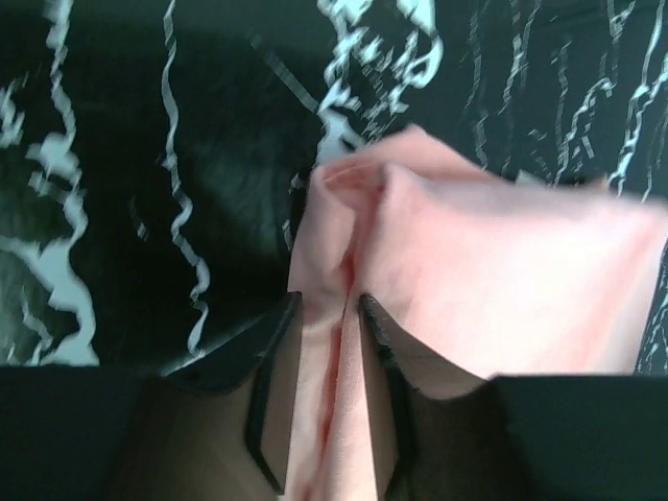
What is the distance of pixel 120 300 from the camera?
0.125 meters

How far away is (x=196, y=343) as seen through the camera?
14.0 centimetres

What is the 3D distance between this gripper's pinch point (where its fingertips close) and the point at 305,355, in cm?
2.3

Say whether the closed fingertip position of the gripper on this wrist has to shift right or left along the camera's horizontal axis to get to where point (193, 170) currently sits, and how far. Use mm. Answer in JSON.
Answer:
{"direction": "left", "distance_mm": 43}

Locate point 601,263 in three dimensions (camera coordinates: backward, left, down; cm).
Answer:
(-23.1, -15.3, 0.5)

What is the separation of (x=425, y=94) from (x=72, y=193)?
13.3cm

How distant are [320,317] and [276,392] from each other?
0.071m

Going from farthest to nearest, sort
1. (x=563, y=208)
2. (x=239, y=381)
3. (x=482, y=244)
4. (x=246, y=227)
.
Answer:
(x=563, y=208) > (x=482, y=244) > (x=246, y=227) > (x=239, y=381)

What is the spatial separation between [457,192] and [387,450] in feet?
0.410

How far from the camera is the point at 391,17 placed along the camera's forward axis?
15.2 cm

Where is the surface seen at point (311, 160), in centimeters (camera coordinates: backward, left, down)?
(-14.8, 0.9, -3.4)

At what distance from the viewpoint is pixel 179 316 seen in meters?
0.135

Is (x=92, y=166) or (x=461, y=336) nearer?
(x=92, y=166)

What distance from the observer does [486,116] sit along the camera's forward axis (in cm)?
18.9

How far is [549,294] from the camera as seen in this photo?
0.710 feet

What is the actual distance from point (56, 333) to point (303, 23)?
4.88 inches

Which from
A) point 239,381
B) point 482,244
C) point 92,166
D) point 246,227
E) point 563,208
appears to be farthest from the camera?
point 563,208

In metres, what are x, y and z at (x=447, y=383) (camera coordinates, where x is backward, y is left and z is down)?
(-0.071, -0.020, 0.023)

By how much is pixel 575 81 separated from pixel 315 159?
0.165 m

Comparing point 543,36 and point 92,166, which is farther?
point 543,36

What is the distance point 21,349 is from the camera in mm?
114

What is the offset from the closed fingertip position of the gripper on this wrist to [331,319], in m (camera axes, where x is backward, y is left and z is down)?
(-0.006, 0.000, 0.006)

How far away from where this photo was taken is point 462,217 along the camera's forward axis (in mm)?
170

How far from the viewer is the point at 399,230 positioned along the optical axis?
154 millimetres

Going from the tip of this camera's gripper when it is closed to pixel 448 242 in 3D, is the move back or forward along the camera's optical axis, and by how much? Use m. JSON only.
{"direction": "forward", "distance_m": 0.019}

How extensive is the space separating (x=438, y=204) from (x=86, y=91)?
123 millimetres

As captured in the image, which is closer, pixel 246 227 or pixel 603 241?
pixel 246 227
